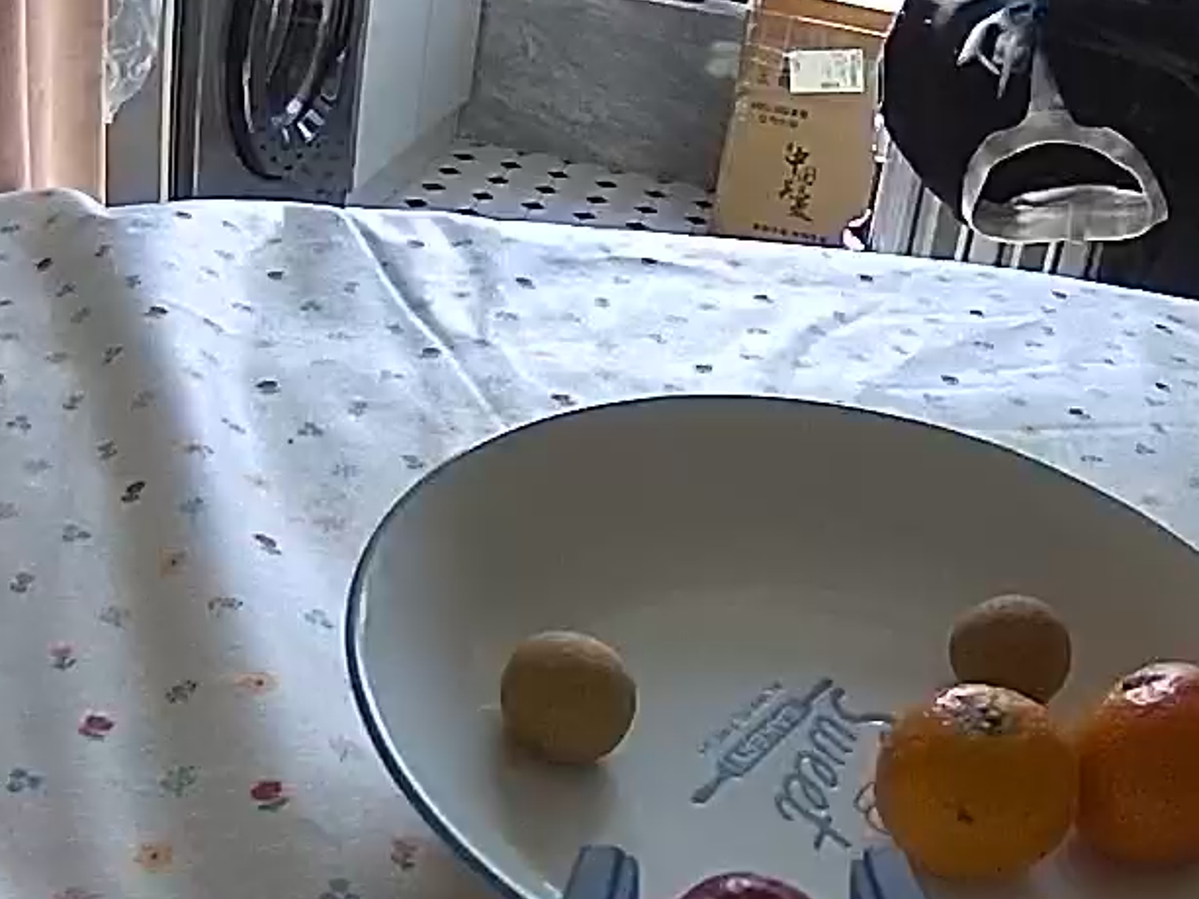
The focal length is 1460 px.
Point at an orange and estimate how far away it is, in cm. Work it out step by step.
Location: (978, 782)
Edges: (875, 781), (1076, 781)
Apparent span = 1076 - 875 = 201 px
True span ≈ 4.0 cm
Distance = focal length · true span / apparent span = 1460 · 4.0 / 201 = 29.1 cm
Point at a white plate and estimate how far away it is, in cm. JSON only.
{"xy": [783, 561], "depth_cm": 35.8}
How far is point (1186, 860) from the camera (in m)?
0.287
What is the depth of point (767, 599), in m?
0.352
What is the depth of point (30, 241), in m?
0.473
